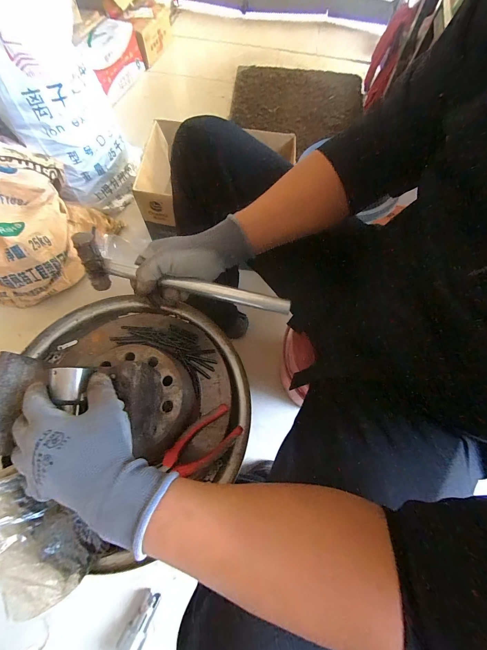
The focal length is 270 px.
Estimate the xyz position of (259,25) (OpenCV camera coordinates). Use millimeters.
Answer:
(82, -1532, 1393)

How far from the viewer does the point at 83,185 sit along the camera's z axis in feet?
2.838

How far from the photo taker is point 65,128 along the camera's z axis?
0.729 metres

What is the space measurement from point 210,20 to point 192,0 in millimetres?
174

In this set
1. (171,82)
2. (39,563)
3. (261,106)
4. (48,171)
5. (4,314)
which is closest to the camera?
(39,563)

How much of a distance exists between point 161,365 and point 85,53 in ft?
4.364

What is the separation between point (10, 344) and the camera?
80.8 centimetres

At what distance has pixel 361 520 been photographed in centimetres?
21.3

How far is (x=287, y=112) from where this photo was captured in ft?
3.894

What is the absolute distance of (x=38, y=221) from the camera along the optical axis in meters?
0.719

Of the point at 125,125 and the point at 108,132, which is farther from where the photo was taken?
the point at 125,125

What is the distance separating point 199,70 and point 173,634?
1.981 meters

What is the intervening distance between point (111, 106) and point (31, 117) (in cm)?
57.9

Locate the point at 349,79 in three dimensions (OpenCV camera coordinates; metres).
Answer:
(0.460, -1.062, 1.181)

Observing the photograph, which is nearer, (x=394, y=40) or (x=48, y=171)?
(x=48, y=171)

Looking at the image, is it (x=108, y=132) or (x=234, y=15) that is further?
(x=234, y=15)

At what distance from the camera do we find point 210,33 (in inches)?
54.16

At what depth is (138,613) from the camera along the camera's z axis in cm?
56.0

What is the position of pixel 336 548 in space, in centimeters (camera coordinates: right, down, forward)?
(6.8, 16.3, 19.8)

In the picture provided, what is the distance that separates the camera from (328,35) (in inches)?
53.09

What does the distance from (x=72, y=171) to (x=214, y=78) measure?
3.192ft

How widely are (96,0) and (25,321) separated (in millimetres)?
1336

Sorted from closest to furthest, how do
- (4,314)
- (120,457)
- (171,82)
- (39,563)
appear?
1. (120,457)
2. (39,563)
3. (4,314)
4. (171,82)
